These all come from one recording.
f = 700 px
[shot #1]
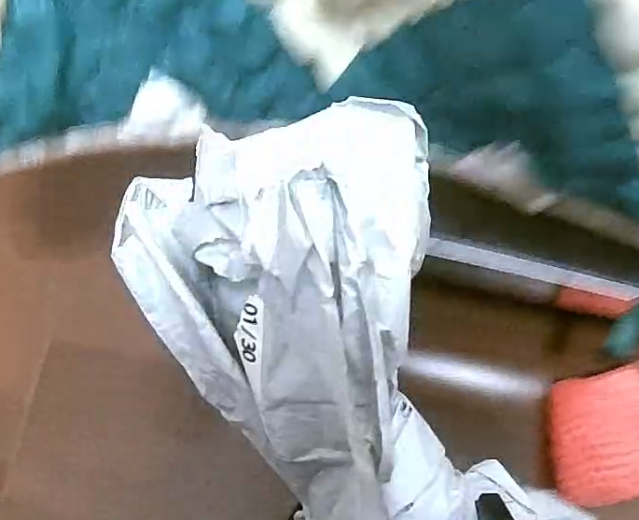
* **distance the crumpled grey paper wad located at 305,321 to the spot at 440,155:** 18.4 centimeters.
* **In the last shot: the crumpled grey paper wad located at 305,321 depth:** 10.7 centimeters.
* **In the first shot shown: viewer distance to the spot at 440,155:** 27.7 centimeters.
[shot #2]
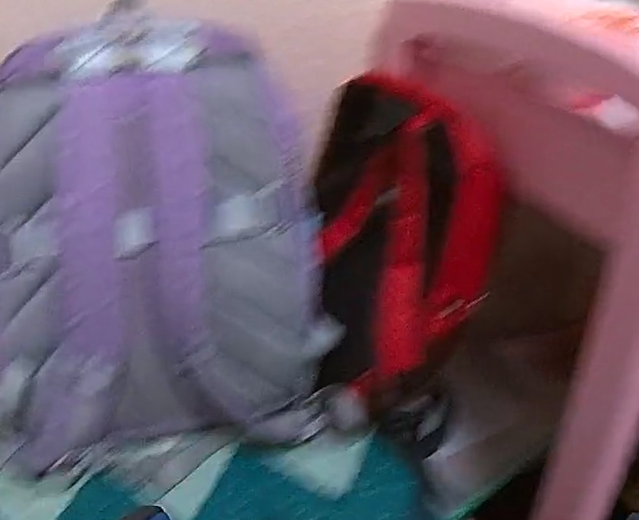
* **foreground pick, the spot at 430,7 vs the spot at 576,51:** The spot at 576,51.
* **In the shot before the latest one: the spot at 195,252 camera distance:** 10.8 centimeters.
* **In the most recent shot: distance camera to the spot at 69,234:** 61.2 centimeters.
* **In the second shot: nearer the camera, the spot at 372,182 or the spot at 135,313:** The spot at 135,313.
